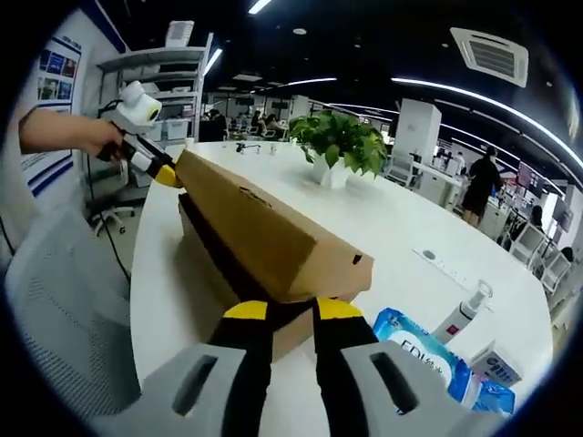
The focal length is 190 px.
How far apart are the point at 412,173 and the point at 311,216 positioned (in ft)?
9.817

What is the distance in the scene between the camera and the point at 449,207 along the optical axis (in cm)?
226.7

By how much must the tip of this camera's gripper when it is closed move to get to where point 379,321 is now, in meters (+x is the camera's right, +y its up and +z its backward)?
(0.091, -0.071, -0.057)

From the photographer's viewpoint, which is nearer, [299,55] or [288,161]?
[288,161]

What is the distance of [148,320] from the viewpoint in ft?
0.546

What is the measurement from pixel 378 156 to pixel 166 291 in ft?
2.287

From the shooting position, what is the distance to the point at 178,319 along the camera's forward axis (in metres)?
0.186

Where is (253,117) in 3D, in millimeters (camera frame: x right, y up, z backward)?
(-1255, 3148, -5570)

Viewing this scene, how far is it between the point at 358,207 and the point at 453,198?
9.649ft

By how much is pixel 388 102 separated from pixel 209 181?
640.4 cm

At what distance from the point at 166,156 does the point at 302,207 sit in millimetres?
366

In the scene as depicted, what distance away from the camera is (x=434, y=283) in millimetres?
298

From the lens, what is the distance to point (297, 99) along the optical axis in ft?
17.754

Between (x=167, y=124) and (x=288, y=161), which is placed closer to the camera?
(x=288, y=161)

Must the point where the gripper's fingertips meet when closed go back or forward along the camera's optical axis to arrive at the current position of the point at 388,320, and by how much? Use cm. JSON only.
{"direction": "forward", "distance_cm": 6.0}

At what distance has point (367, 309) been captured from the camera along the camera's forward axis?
244 millimetres

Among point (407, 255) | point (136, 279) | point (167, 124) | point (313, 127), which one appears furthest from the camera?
point (167, 124)

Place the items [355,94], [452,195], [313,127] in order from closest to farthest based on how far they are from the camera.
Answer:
1. [313,127]
2. [452,195]
3. [355,94]

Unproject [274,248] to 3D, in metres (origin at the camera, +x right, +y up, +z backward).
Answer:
(-0.010, -0.019, -0.104)

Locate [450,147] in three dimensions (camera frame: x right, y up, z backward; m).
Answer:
(5.191, 2.239, -4.416)

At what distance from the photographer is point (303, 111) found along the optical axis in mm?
5641

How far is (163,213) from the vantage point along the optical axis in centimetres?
39.3

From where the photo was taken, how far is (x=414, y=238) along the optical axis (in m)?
0.453

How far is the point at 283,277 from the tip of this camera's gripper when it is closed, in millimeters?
42

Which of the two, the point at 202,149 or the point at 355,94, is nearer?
the point at 202,149

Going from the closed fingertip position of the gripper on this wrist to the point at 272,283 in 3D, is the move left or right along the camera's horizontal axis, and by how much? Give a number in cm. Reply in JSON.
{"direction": "left", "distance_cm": 2.2}

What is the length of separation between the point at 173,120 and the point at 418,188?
3611 millimetres
